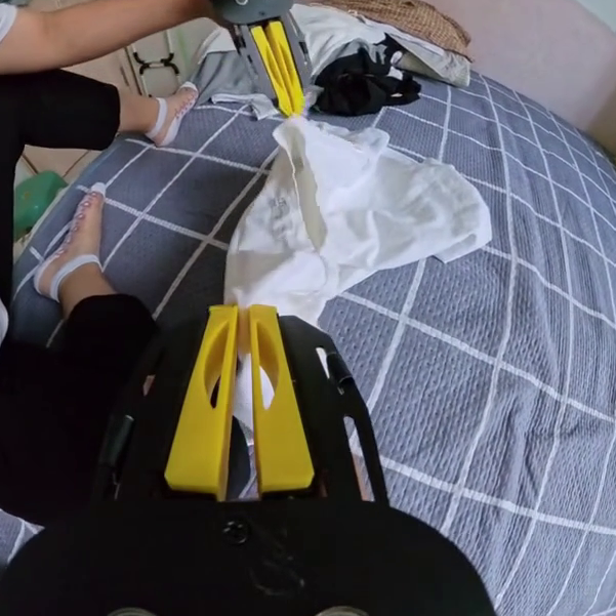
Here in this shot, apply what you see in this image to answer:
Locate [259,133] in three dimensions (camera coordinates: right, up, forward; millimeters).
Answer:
(-94, 387, 562)

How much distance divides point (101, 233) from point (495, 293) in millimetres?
711

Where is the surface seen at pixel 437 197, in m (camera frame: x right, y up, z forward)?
(0.217, 0.178, 0.434)

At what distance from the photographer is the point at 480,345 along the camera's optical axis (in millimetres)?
387

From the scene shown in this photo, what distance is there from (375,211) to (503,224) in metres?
0.275

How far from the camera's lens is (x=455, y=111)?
2.179 feet

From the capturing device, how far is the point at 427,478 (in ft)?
1.025

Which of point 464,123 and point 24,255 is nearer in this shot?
point 24,255

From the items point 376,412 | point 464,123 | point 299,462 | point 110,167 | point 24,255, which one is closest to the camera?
point 299,462

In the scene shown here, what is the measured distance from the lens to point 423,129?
23.30 inches

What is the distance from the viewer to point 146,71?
129.9 centimetres

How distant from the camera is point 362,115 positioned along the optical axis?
594 millimetres

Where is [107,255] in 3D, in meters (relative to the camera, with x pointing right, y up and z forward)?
(-0.361, 0.098, 0.430)

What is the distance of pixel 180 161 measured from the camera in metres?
0.526

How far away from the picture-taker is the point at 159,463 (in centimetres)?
5.5

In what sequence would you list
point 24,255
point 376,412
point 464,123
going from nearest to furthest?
1. point 376,412
2. point 24,255
3. point 464,123

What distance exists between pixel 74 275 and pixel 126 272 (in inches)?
3.57

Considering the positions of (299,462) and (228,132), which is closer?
(299,462)

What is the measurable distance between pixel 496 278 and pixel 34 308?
0.823 m

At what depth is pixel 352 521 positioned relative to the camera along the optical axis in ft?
0.159

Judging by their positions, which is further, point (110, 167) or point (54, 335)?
point (110, 167)

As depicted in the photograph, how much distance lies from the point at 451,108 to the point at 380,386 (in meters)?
0.813

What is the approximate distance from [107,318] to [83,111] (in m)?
0.397
